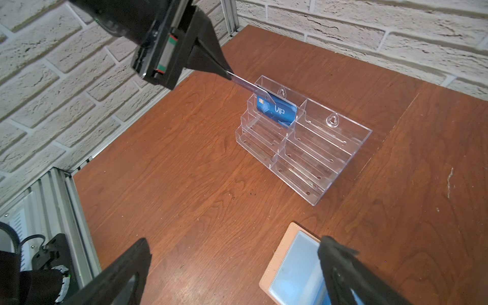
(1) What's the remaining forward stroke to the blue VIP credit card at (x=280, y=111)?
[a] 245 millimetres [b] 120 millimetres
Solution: a
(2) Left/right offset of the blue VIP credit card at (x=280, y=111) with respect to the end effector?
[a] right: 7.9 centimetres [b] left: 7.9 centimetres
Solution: a
